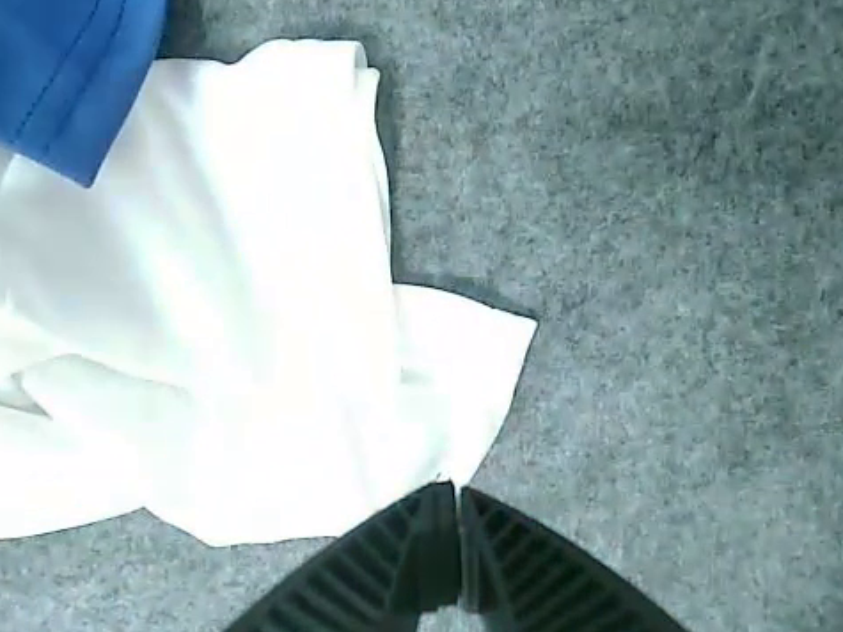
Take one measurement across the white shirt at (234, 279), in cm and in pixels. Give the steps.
True size ≈ 13.3 cm
Edge pixels: (230, 64), (239, 543)
Size in the image = √((239 - 230)² + (543 - 64)²) = 479 px
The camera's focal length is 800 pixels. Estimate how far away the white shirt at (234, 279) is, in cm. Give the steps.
Depth = focal length × true size / size in the image = 800 × 13.3 / 479 = 22.2 cm
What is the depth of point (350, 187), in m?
0.209
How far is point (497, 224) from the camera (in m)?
0.221
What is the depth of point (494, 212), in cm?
22.0
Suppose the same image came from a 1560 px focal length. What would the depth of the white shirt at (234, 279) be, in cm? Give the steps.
Depth = focal length × true size / size in the image = 1560 × 13.3 / 479 = 43.3 cm
